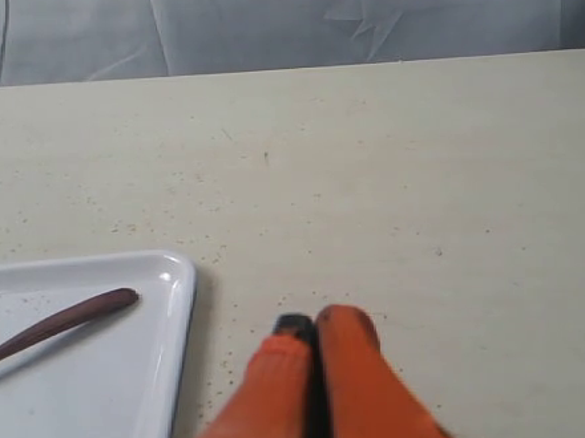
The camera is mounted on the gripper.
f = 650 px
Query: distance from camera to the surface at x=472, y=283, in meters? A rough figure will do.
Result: 0.38 m.
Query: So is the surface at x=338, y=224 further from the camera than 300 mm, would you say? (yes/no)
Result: Yes.
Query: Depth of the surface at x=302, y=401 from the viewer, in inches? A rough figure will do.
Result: 3 in.
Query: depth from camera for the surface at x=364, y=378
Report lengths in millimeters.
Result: 92 mm.
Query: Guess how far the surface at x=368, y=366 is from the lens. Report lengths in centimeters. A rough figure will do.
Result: 10 cm.
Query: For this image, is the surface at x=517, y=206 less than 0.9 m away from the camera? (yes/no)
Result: Yes.
